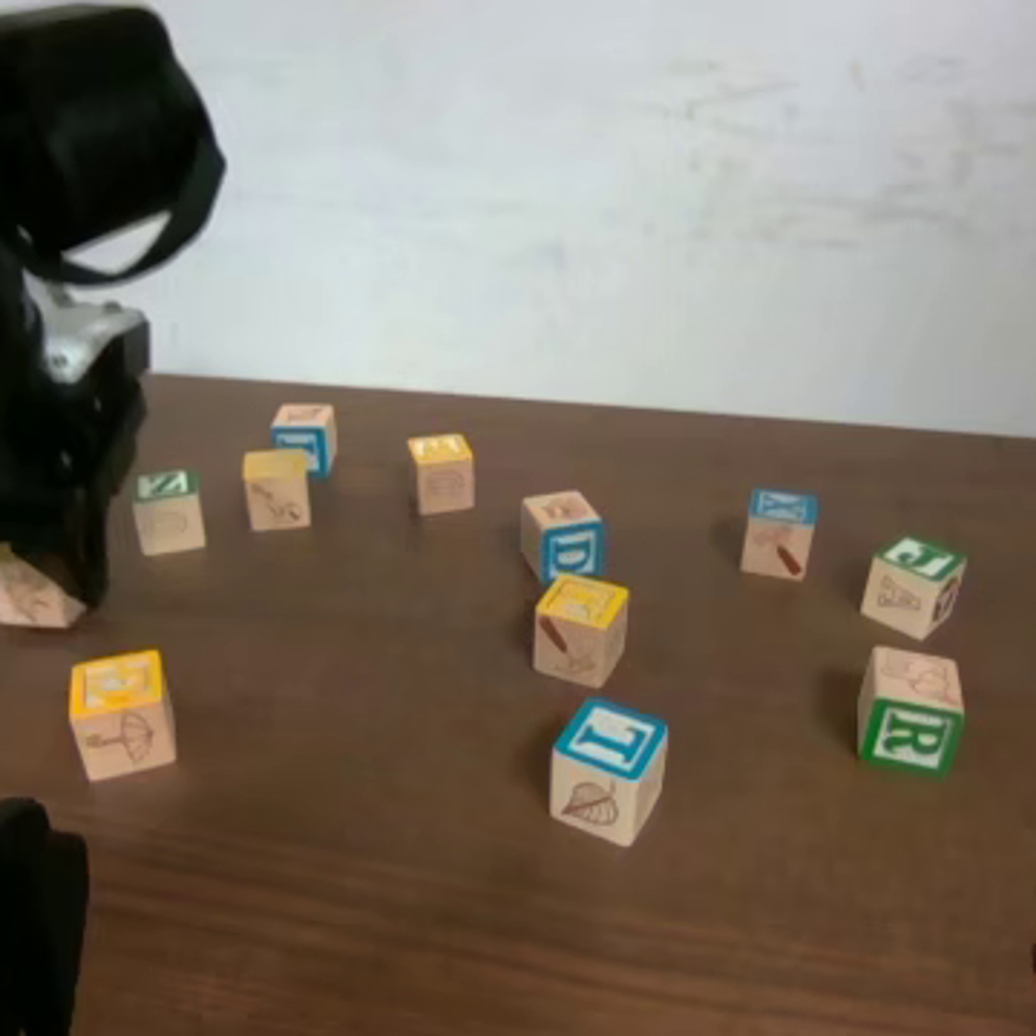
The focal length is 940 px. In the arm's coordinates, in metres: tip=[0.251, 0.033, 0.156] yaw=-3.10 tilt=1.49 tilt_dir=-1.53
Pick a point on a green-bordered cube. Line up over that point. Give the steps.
Green-bordered cube: pixel (910, 706)
Spot straight below the gripper: below the image
Gap right in the image ≈ 0.140 m
Gap up in the image ≈ 0.191 m
Image right, in the arm's axes = (cos(yaw), sin(yaw)) = (cos(-3.10), sin(-3.10)) = (-0.999, -0.042)
Image up, in the arm's axes = (-sin(yaw), cos(yaw)) = (0.042, -0.999)
Move = gap right * image right + gap up * image up = 0.140 * (-0.999, -0.042) + 0.191 * (0.042, -0.999) = (-0.132, -0.197) m
Goal = tip + move = (0.251, 0.033) + (-0.132, -0.197) = (0.119, -0.164) m
Distance to move = sqrt((-0.132)^2 + (-0.197)^2) = 0.237 m
Lined up before moving (within 0.02 m)? 0.237 >= 0.02, so no
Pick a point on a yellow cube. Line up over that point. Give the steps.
Yellow cube: pixel (125, 732)
Spot straight below the gripper: below the image
Gap right in the image ≈ -0.138 m
Gap up in the image ≈ 0.179 m
Image right, in the arm's axes = (cos(yaw), sin(yaw)) = (cos(-3.10), sin(-3.10)) = (-0.999, -0.042)
Image up, in the arm's axes = (-sin(yaw), cos(yaw)) = (0.042, -0.999)
Move = gap right * image right + gap up * image up = -0.138 * (-0.999, -0.042) + 0.179 * (0.042, -0.999) = (0.145, -0.173) m
Goal = tip + move = (0.251, 0.033) + (0.145, -0.173) = (0.396, -0.140) m
Distance to move = sqrt(0.145^2 + (-0.173)^2) = 0.226 m
Lined up before moving (within 0.02 m)? 0.226 >= 0.02, so no
